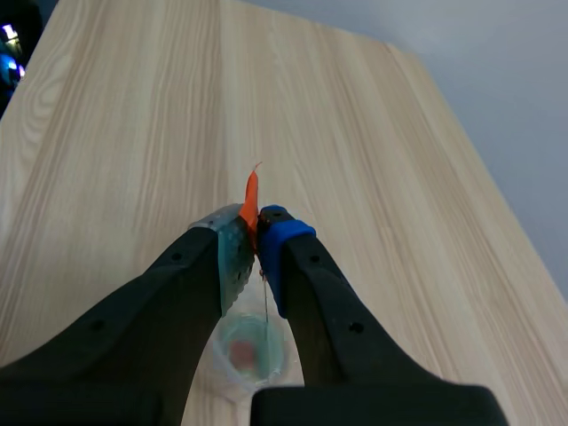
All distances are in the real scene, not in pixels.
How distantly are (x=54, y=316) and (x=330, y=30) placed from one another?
60.3 cm

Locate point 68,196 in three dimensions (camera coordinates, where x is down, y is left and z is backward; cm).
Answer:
(-1.2, 18.5, -28.9)

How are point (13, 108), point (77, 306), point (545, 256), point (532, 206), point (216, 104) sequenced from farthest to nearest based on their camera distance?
point (545, 256) → point (532, 206) → point (216, 104) → point (13, 108) → point (77, 306)

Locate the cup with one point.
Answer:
(249, 350)

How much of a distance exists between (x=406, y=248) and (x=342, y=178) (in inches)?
4.18

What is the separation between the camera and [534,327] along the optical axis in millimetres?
369

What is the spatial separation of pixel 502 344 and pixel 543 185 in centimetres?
54.6

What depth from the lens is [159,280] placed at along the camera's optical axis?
0.078 meters

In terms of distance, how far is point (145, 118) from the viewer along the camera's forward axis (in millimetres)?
365

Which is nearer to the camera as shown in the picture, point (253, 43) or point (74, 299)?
point (74, 299)

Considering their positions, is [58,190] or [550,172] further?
[550,172]

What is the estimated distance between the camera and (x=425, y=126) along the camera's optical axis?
535 millimetres

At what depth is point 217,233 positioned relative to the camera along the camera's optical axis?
0.341 ft

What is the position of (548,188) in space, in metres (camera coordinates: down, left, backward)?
(-0.048, -0.553, -0.732)

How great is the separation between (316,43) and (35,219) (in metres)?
0.488

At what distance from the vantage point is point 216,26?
0.510 metres

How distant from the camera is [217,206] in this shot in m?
0.331

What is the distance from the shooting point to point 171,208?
1.028 ft
